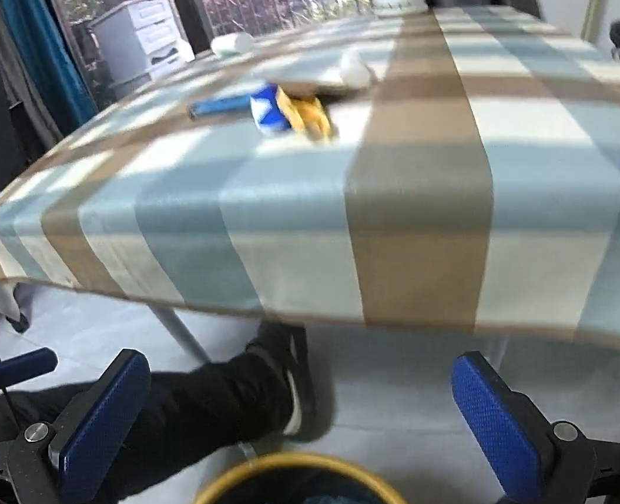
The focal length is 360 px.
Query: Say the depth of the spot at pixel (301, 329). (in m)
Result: Roughly 0.650 m.
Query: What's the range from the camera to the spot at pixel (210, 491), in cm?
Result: Looks like 30.3 cm.
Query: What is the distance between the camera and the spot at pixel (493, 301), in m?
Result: Somewhere near 0.169 m.
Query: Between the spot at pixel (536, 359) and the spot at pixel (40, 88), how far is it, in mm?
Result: ~2436 mm
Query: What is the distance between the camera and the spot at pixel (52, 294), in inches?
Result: Close to 43.9 in.
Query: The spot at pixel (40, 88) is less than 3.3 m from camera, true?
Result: Yes.
